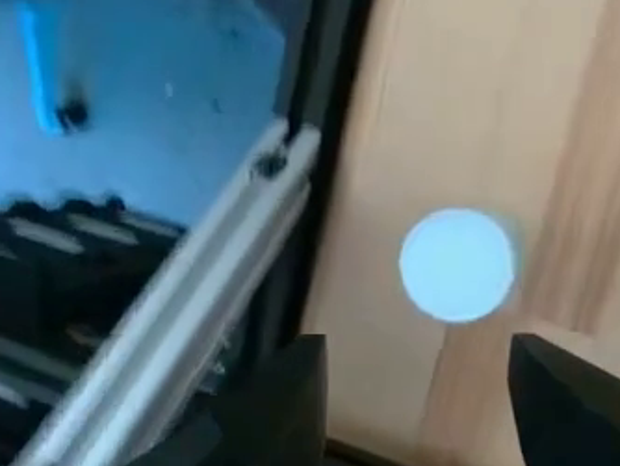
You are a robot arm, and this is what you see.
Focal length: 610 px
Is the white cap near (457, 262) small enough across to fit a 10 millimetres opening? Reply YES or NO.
NO

